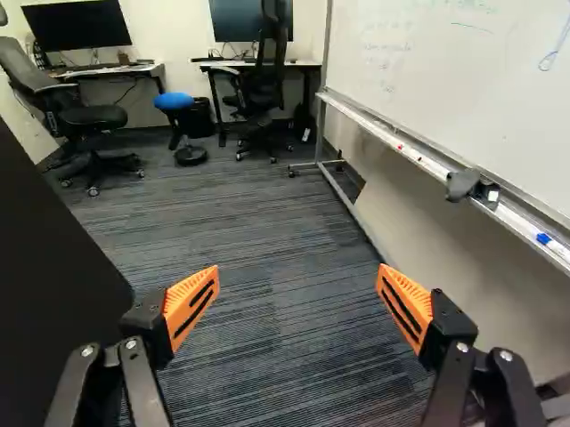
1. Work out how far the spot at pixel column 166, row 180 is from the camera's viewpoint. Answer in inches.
76.9 inches
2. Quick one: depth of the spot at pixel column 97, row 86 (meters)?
2.368 meters
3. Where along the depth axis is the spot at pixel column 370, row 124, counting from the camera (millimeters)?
1027 millimeters
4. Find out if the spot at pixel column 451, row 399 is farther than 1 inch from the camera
yep
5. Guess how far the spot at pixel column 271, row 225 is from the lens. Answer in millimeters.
1495 millimeters
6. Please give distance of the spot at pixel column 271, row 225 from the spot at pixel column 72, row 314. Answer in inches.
41.1 inches
